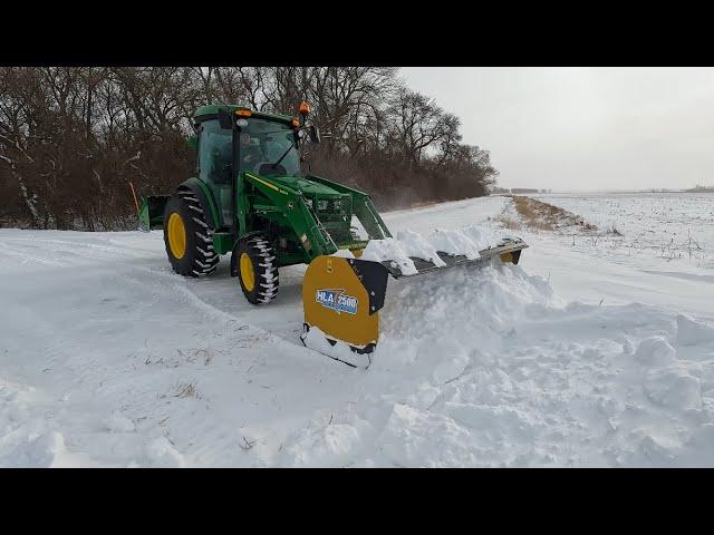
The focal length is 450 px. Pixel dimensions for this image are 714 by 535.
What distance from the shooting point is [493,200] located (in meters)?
49.9

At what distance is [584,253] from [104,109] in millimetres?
22738

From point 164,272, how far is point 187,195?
51.1 inches

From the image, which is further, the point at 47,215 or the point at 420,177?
the point at 420,177

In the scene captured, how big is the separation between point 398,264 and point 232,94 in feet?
73.0

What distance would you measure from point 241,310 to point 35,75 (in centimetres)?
2013

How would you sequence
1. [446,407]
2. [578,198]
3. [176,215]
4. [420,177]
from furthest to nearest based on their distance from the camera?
[578,198], [420,177], [176,215], [446,407]

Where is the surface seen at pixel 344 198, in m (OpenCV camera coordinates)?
(-0.16, -0.88, 5.74)

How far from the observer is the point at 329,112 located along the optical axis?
2738 centimetres

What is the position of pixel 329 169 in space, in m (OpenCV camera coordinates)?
(-1.52, -5.44, 24.95)

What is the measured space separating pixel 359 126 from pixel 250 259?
2646 centimetres

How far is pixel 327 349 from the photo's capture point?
3.87 meters

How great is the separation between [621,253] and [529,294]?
17.8ft

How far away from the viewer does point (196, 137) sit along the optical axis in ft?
23.5

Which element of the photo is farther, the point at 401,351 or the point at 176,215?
the point at 176,215

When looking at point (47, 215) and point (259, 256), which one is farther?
point (47, 215)

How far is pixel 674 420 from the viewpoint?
7.76ft

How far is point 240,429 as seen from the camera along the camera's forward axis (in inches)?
108

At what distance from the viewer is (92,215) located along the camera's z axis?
18719 millimetres

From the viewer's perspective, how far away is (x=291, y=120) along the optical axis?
6598mm

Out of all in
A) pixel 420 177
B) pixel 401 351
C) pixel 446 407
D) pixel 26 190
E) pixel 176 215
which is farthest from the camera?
pixel 420 177

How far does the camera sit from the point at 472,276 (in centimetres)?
439

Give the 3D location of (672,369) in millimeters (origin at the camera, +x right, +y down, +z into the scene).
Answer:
(1943, 629, 2758)
